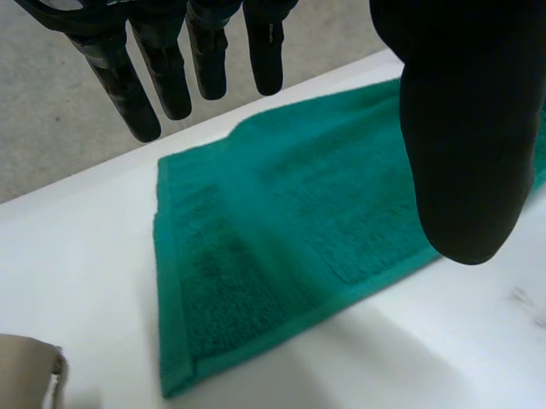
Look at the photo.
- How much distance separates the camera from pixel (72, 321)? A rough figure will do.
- approximately 9in
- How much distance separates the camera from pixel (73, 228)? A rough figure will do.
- approximately 14in
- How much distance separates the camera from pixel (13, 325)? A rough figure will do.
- approximately 10in
